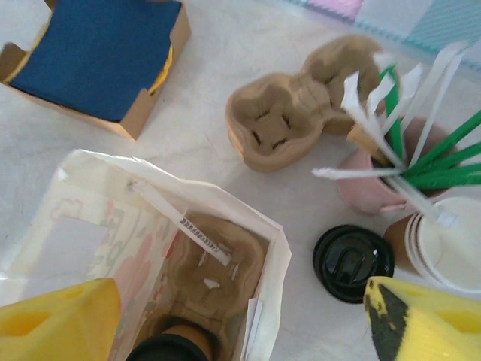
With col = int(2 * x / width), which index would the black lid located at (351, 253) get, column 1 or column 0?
column 1
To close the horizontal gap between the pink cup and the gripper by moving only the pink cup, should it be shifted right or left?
left
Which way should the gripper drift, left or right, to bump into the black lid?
right
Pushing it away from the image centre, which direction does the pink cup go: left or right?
right
